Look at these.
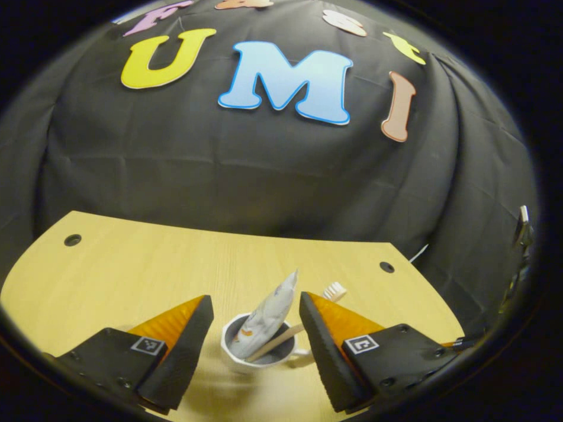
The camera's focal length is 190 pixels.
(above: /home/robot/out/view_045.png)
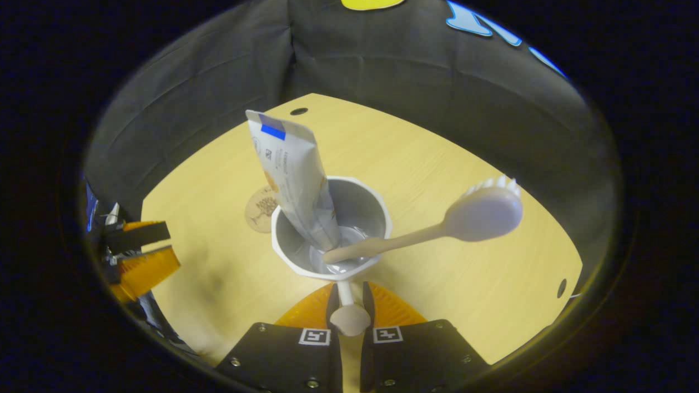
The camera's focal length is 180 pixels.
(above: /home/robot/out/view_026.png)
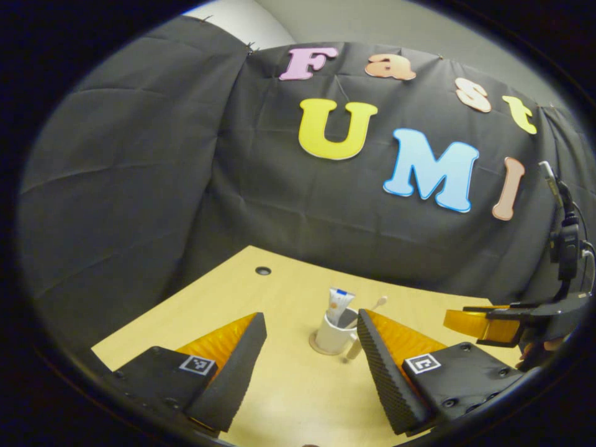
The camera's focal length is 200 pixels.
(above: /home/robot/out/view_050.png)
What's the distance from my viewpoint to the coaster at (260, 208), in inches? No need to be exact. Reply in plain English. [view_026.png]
The range from the camera to the coaster at (260, 208) is 11 in.
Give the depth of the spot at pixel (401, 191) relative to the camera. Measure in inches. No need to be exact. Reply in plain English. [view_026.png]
The depth of the spot at pixel (401, 191) is 11 in.
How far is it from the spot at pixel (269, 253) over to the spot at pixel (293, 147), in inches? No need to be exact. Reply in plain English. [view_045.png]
A straight line from the spot at pixel (269, 253) to the spot at pixel (293, 147) would be 15 in long.
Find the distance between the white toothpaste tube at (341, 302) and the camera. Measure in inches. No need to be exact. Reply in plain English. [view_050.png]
The depth of the white toothpaste tube at (341, 302) is 14 in.
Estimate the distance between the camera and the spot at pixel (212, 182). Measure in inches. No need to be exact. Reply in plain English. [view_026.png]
The distance between the lens and the spot at pixel (212, 182) is 14 in.
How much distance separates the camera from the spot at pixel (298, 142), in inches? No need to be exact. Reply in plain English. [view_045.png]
The depth at the spot at pixel (298, 142) is 22 in.
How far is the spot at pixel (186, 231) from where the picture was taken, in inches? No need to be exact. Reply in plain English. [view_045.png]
The spot at pixel (186, 231) appears at a camera distance of 19 in.
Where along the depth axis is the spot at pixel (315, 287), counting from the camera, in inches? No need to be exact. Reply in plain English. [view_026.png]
The distance between the lens and the spot at pixel (315, 287) is 8 in.
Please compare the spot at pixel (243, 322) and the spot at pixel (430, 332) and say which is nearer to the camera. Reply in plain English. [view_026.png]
The spot at pixel (243, 322) and the spot at pixel (430, 332) differ in depth, and the closer of them is the spot at pixel (430, 332).
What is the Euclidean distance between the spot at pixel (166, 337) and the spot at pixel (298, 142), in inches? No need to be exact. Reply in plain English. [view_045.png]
The spot at pixel (166, 337) and the spot at pixel (298, 142) are 24 in apart.
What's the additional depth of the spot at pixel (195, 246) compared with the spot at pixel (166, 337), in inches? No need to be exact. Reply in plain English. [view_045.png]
How much farther the spot at pixel (195, 246) is than the spot at pixel (166, 337) from the camera: 14 in.
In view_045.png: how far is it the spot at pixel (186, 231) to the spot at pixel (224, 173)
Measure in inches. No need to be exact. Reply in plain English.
A string stretched from the spot at pixel (186, 231) to the spot at pixel (224, 173) would measure 9 in.
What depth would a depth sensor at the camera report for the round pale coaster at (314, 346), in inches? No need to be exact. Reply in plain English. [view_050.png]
The range from the camera to the round pale coaster at (314, 346) is 15 in.
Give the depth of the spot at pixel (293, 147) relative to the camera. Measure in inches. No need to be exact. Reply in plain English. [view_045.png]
From the lens, the spot at pixel (293, 147) is about 23 in away.
